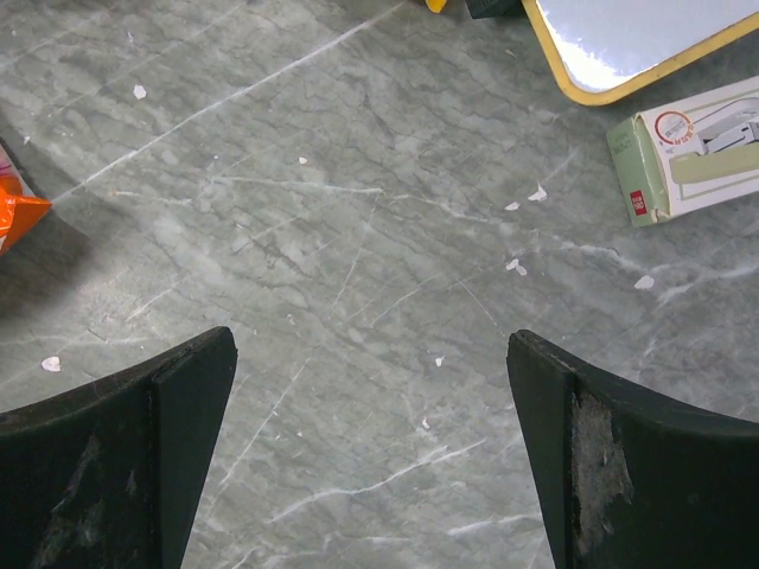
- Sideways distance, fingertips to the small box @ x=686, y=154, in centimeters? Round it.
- Right: 14cm
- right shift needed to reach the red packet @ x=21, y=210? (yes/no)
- No
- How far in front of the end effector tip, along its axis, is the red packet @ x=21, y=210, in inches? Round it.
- 3in
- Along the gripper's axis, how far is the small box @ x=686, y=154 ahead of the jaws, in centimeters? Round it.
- 10cm
